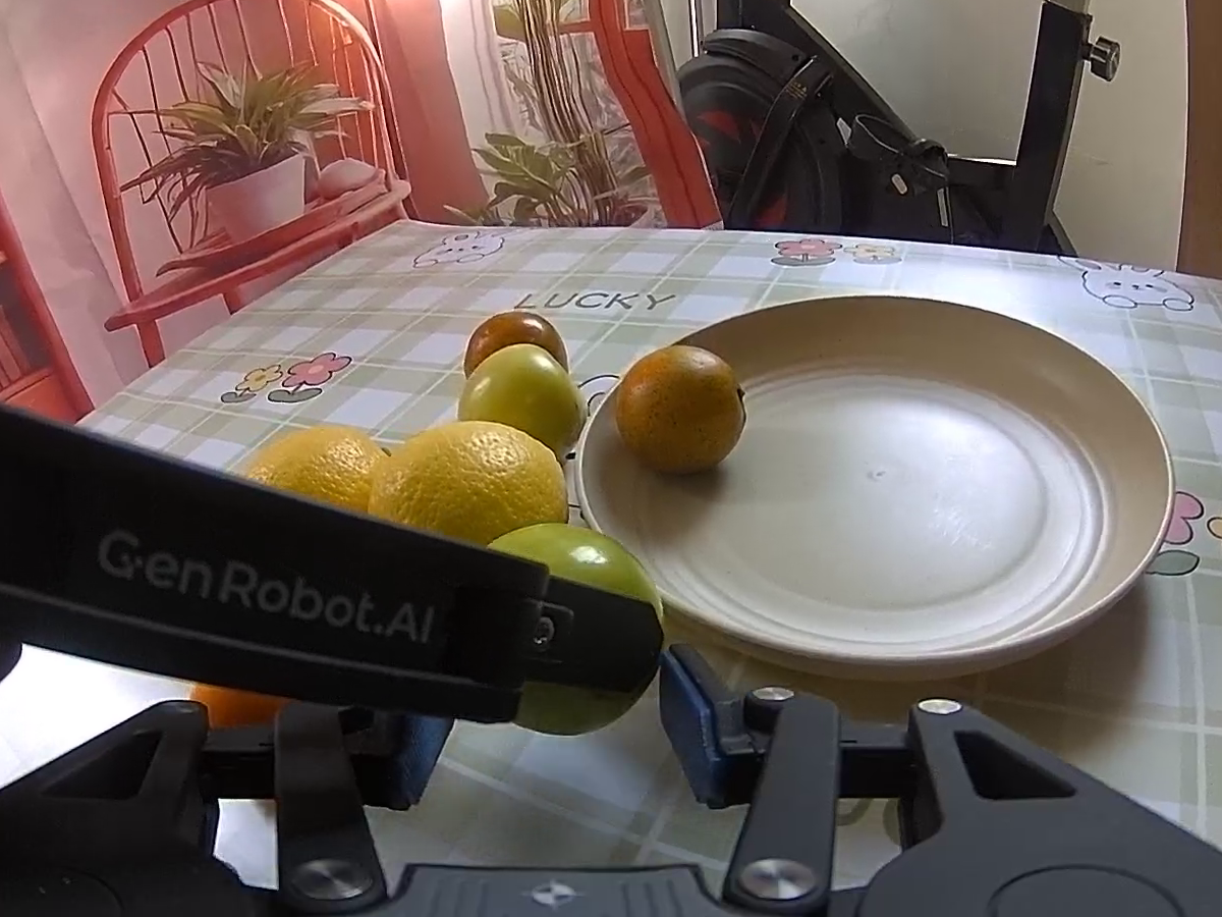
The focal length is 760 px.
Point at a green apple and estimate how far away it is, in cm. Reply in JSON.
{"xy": [520, 387], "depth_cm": 26.0}
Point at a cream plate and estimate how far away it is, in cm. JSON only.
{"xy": [940, 488], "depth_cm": 22.1}
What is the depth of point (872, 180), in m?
1.026
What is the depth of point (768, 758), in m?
0.078
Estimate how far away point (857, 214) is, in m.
1.087
